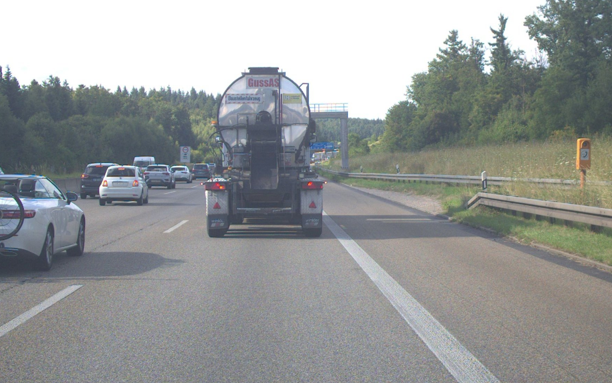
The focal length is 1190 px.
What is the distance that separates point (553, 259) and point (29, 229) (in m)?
8.33

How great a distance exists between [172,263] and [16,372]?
380 inches

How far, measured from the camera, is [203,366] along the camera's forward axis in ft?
29.8

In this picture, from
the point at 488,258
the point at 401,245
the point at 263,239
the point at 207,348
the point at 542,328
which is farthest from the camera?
the point at 263,239

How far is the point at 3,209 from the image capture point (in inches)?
610

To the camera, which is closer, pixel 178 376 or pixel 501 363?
pixel 178 376

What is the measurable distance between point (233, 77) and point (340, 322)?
546 inches

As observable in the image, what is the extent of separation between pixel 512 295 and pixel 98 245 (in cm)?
1076

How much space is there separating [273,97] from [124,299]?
1189 cm

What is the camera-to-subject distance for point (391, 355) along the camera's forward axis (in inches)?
377

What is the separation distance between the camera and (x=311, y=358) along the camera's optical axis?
30.3ft

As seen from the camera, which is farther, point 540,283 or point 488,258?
point 488,258

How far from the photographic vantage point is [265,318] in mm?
11895

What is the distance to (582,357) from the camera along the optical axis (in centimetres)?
944

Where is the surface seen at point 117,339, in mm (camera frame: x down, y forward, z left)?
(1291, 10449, 1659)

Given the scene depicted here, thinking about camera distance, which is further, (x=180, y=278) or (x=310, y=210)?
(x=310, y=210)

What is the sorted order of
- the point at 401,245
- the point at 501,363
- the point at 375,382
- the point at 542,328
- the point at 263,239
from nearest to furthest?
the point at 375,382, the point at 501,363, the point at 542,328, the point at 401,245, the point at 263,239

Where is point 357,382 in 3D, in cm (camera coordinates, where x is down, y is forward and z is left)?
(133, 839, -36)

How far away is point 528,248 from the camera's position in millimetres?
21822

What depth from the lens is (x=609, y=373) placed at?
8763 mm

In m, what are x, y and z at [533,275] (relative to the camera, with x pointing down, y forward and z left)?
(1.14, 16.34, -3.12)

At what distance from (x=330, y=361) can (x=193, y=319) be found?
2.80 metres

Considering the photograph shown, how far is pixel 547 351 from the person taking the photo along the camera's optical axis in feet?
32.1
